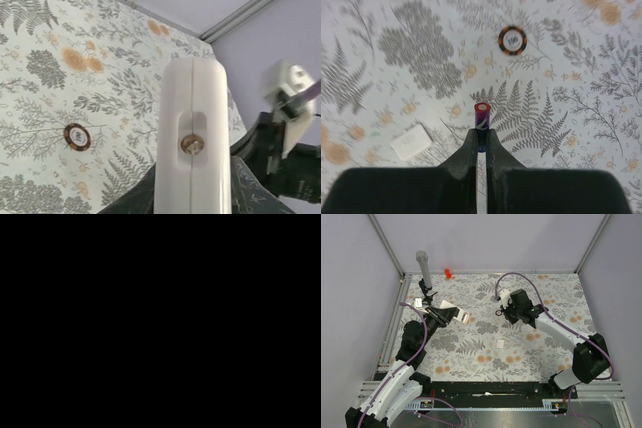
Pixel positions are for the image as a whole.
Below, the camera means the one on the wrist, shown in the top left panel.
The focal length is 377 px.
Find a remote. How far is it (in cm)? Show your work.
Pixel: (190, 165)
Endpoints: (157, 166), (230, 166)
Span in the image = 230 - 157 = 73 px
Physical span ≈ 1.7 cm
Distance = focal length * physical span / span in the image = 377 * 1.7 / 73 = 8.8 cm
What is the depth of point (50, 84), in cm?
49.6
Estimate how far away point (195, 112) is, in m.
0.09
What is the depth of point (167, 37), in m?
0.85
